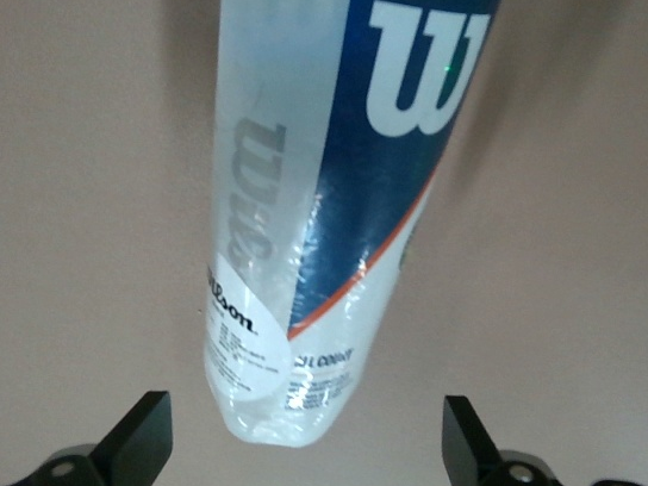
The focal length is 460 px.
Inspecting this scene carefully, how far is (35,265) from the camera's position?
9.37 inches

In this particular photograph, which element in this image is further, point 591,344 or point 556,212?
point 591,344

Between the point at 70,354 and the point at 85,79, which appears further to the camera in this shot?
the point at 70,354

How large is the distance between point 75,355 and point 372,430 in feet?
0.653

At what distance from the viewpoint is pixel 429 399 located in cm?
29.9

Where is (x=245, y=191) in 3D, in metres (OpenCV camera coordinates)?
(-0.022, -0.015, 0.134)

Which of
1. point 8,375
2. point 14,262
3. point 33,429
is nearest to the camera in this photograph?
point 14,262

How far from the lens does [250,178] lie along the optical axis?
0.131 metres

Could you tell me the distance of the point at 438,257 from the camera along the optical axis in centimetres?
22.9

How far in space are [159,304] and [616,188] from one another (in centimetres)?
23.4

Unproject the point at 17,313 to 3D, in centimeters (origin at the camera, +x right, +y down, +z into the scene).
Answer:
(-17.0, 3.9, 25.9)

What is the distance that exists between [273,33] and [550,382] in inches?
10.76

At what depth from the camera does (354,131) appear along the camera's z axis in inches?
4.50

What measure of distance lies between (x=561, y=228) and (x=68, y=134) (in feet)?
0.735

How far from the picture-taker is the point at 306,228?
132mm

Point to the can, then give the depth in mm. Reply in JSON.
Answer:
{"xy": [321, 194], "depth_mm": 125}

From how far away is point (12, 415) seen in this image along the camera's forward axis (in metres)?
0.319

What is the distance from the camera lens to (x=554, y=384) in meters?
0.286
